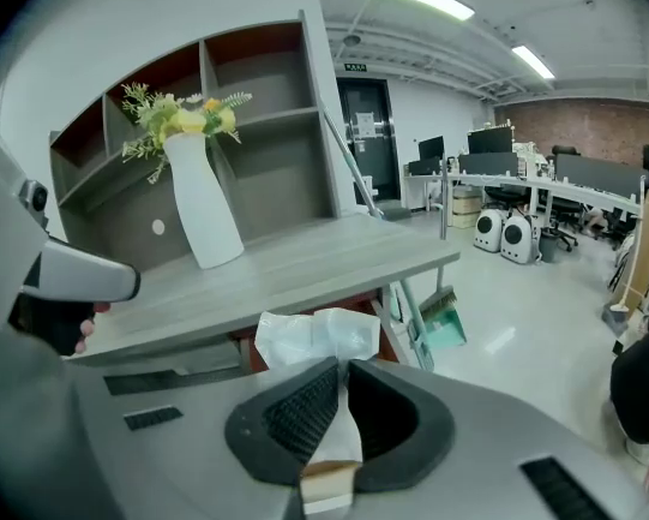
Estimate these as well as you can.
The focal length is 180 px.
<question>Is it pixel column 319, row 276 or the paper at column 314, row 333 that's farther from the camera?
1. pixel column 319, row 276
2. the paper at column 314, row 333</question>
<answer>1.</answer>
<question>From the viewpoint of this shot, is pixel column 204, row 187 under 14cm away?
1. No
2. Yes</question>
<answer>1.</answer>
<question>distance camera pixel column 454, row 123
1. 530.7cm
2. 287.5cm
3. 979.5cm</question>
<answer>2.</answer>
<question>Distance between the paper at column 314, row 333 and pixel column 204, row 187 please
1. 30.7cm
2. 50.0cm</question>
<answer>1.</answer>
